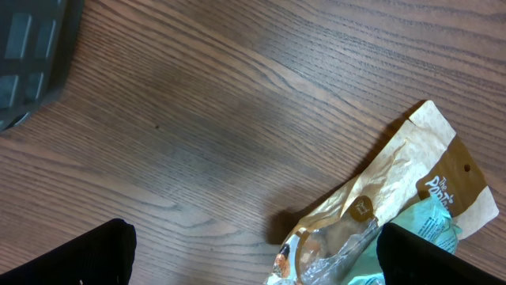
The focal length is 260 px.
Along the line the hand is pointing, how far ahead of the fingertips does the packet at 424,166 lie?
For the fingertips to be even with the packet at 424,166, the arm must advance 122 mm.
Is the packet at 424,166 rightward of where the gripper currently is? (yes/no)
yes
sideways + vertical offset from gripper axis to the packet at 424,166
The in-plane displacement from the gripper axis to the packet at 424,166 amounts to 151 mm right and 45 mm down.
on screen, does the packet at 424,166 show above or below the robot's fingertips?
The packet at 424,166 appears above the robot's fingertips in the picture.
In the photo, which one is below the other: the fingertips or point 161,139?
The fingertips appear below point 161,139 in the photo.
